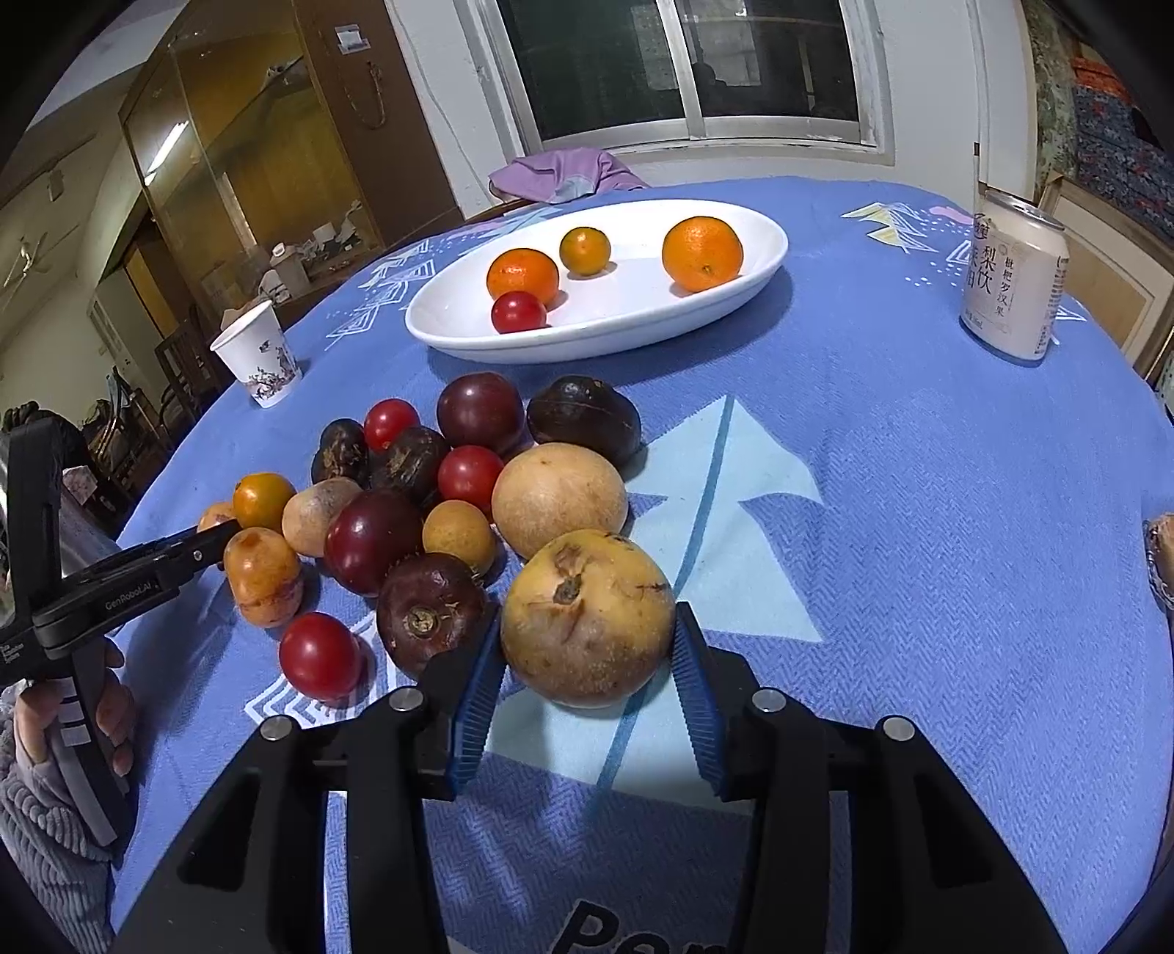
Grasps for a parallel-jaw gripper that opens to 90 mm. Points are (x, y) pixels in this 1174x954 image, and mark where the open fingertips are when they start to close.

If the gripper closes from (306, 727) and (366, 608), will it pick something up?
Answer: Yes

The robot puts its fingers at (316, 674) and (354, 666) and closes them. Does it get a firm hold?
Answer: No

